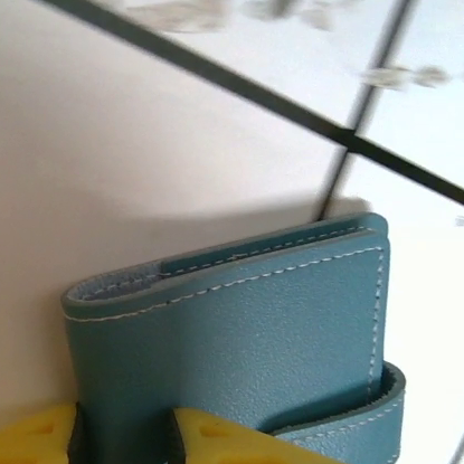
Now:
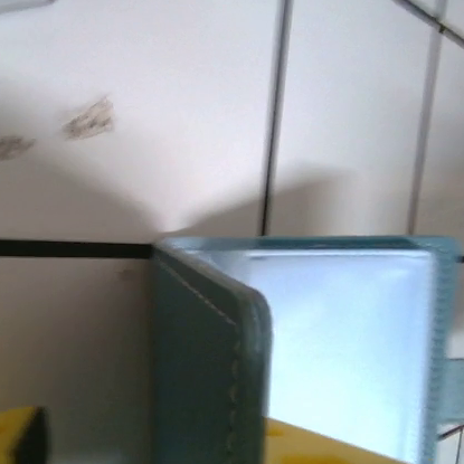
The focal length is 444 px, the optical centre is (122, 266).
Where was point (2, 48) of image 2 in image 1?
out of view
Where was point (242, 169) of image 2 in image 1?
out of view
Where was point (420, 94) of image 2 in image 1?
out of view
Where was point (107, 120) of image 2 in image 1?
out of view
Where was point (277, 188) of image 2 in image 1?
out of view
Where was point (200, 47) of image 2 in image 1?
out of view
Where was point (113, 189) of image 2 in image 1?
out of view
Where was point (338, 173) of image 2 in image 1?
out of view
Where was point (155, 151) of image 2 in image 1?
out of view
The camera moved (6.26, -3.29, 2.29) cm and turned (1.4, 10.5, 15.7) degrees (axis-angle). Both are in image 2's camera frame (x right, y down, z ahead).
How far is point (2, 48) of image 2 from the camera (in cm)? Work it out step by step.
Match in image 1: out of view, so can't triangulate
Depth by eye ≈ 8.9 cm
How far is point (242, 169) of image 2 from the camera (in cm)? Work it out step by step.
Match in image 1: out of view, so can't triangulate
Depth by eye ≈ 13.2 cm
